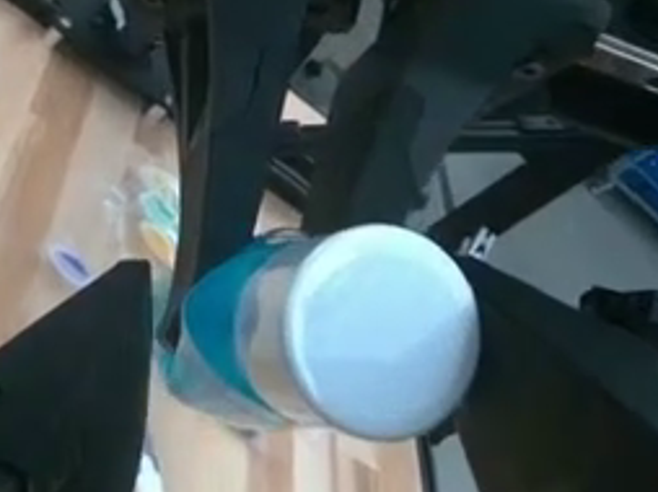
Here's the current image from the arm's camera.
Question: How much distance separates the camera from the white cap near column 384, row 314?
Answer: 89mm

Question: Looking at the white cap near column 384, row 314, how wide is it?
Answer: 21mm

